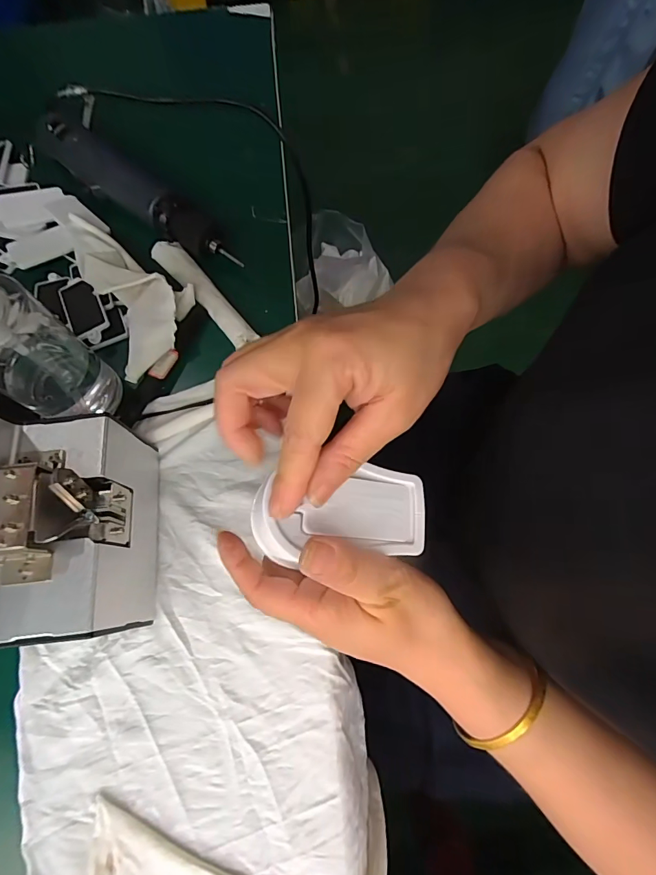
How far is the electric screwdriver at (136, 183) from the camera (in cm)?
38.5
